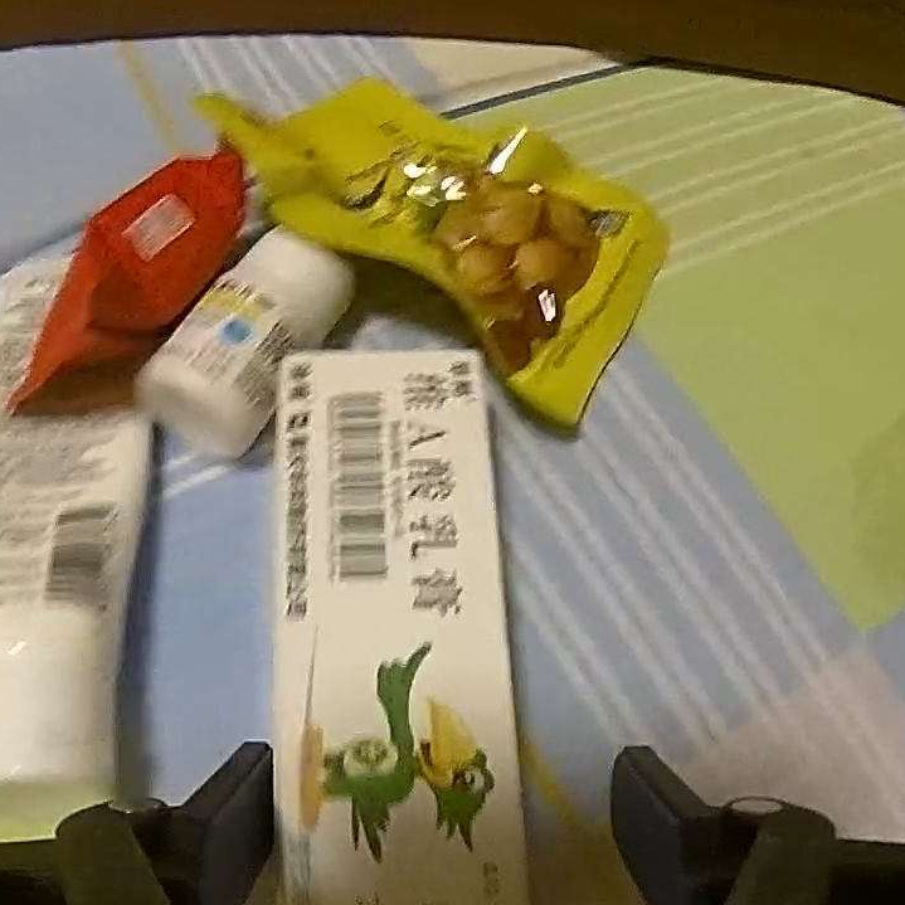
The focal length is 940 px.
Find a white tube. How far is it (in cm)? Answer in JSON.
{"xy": [45, 495], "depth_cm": 17.2}
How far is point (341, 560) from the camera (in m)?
0.159
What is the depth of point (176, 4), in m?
0.235
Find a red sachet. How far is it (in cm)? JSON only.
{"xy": [150, 251], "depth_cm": 17.3}
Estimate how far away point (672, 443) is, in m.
0.206
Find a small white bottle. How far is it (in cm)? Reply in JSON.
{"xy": [213, 382], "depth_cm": 17.3}
